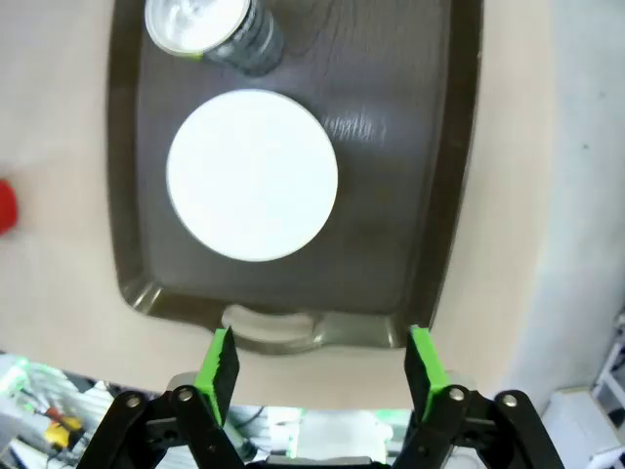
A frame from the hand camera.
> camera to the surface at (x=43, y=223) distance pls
Its depth is about 31.1 cm.
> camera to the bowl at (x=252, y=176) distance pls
Its depth is about 22.1 cm.
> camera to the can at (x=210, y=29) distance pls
Its depth is about 13.4 cm.
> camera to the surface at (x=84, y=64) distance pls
Its depth is about 24.9 cm.
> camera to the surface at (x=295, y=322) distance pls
Its depth is about 31.8 cm.
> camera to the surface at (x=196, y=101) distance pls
Its depth is about 25.8 cm.
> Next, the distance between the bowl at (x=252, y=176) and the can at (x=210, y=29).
They're about 10.2 cm apart.
